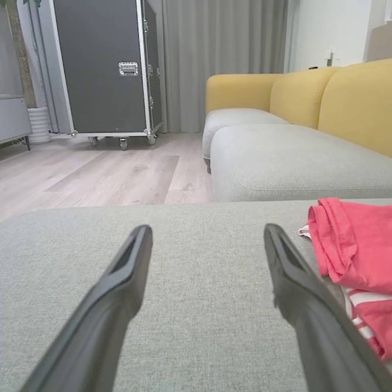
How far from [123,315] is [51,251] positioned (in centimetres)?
31.4

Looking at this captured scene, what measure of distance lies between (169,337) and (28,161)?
8.455ft

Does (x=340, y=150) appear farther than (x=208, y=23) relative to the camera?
No

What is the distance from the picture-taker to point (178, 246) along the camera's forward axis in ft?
1.109

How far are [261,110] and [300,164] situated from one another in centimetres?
195.3

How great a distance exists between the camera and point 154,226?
39.5 centimetres

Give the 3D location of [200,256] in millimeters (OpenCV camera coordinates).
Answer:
(6, 67, 316)

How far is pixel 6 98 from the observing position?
243.6 cm

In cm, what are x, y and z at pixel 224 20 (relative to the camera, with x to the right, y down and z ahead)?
(32.9, -199.5, 329.7)

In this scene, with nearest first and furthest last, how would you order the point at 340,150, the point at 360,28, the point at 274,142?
the point at 340,150
the point at 274,142
the point at 360,28

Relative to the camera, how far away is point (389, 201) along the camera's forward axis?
1.553 ft

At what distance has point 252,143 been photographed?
1034 millimetres

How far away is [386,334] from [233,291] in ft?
0.407

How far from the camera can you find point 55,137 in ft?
11.230

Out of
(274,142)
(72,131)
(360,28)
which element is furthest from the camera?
(72,131)

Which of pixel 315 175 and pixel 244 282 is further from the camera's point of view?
pixel 315 175

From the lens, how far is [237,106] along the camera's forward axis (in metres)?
2.773

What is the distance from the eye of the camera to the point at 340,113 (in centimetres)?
136.6

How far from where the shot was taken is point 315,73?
1.743 m

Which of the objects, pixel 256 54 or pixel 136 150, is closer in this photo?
pixel 136 150

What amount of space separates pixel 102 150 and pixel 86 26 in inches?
39.21

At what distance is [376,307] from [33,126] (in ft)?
10.952

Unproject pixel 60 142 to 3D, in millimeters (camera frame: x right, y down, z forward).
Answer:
(-1443, -575, 3124)
